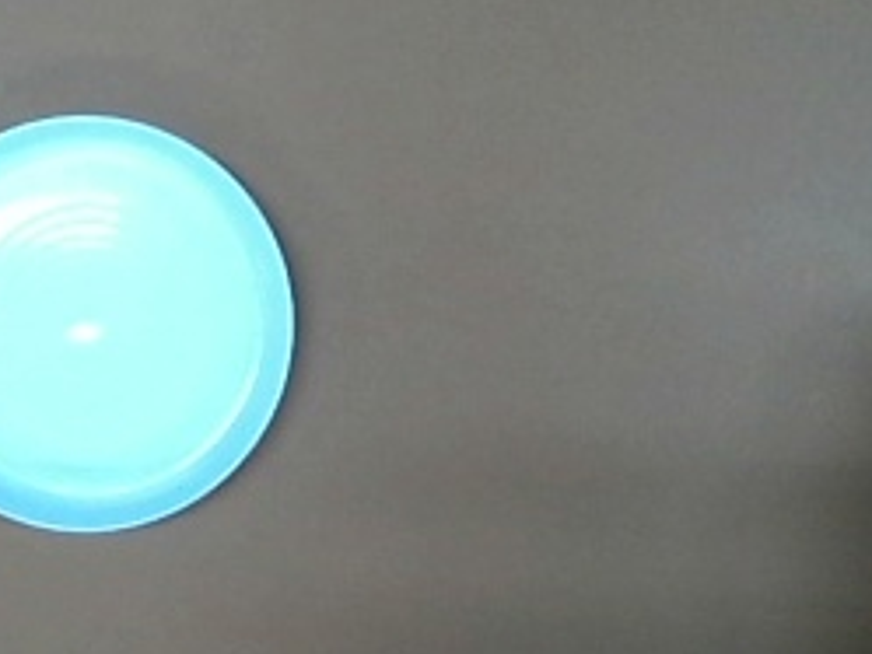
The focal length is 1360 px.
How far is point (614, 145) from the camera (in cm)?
62.0
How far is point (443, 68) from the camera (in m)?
0.62
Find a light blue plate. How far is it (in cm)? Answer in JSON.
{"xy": [85, 292], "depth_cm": 61.9}
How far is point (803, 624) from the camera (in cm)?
63.1
